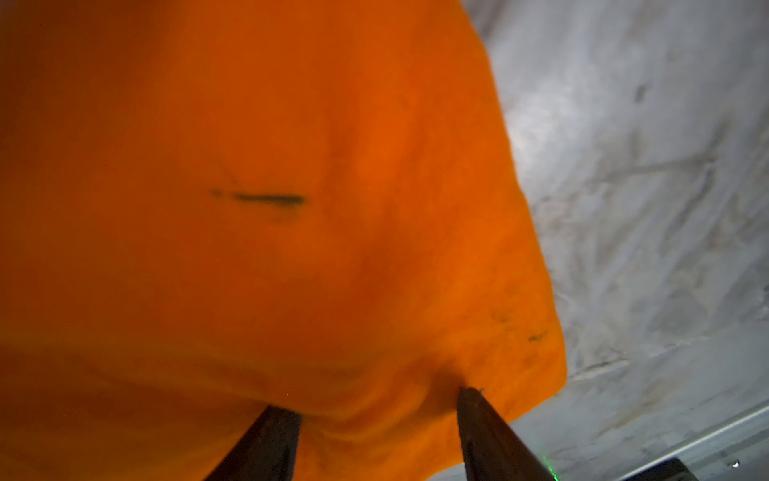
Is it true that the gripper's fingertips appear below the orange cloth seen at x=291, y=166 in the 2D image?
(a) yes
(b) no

(a) yes

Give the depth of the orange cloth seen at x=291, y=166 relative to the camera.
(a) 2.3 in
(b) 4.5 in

(a) 2.3 in

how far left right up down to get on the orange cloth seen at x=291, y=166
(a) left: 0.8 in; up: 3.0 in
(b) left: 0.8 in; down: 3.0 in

(a) left: 0.8 in; up: 3.0 in

